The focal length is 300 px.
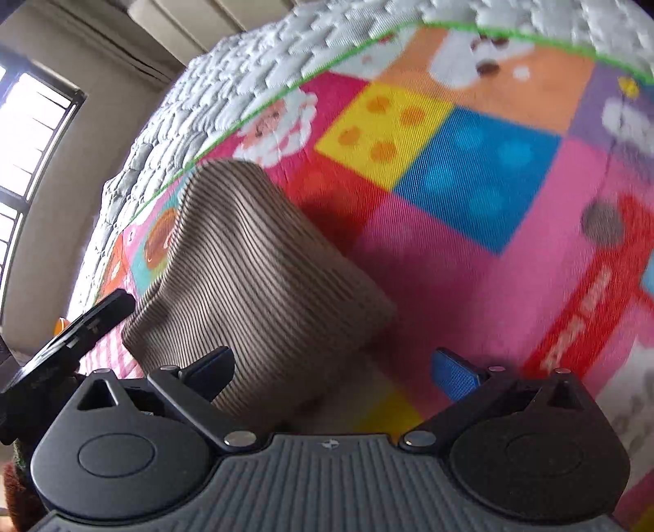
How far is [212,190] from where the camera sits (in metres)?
0.157

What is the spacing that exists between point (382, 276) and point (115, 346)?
38.5 centimetres

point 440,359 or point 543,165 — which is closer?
point 440,359

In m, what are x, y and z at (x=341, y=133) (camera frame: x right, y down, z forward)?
(0.010, -0.132, 0.260)

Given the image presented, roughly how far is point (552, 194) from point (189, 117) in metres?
0.591

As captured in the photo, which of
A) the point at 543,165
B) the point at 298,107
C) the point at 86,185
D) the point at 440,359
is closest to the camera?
the point at 440,359

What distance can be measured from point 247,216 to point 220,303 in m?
0.050

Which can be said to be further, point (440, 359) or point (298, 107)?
point (298, 107)

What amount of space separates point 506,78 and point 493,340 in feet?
0.675

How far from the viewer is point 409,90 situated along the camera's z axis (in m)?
0.233

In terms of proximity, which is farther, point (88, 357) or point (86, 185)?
point (86, 185)

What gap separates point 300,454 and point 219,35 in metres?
0.892

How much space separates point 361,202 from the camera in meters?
0.229

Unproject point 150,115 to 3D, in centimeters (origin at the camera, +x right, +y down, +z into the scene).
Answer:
(-85.8, -77.1, 112.9)

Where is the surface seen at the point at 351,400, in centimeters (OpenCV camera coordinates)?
(1.4, 7.9, 18.6)

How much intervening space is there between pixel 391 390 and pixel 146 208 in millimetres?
465

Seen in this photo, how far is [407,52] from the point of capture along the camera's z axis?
246mm

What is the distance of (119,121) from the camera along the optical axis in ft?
3.877

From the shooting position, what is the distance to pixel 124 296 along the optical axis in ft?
0.659

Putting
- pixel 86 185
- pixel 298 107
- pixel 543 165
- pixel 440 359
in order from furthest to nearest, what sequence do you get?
pixel 86 185 → pixel 298 107 → pixel 543 165 → pixel 440 359

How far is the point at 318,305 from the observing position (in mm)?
152

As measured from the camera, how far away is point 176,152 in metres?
0.448

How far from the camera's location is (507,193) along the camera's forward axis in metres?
0.162
